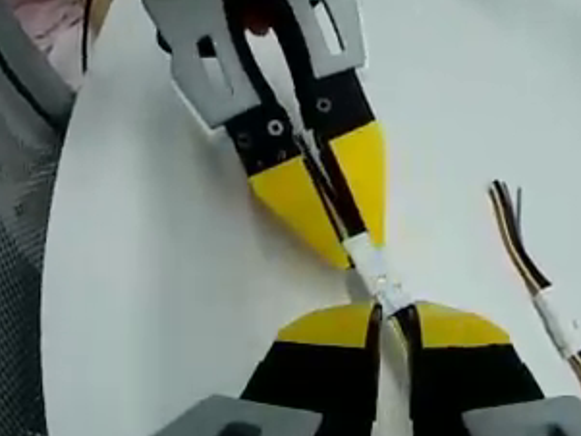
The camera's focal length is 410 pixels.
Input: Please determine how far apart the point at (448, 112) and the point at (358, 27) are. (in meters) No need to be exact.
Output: ~0.11 metres.
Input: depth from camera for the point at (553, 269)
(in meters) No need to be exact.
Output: ~0.16 metres.
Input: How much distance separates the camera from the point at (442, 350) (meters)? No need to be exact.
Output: ~0.08 metres.
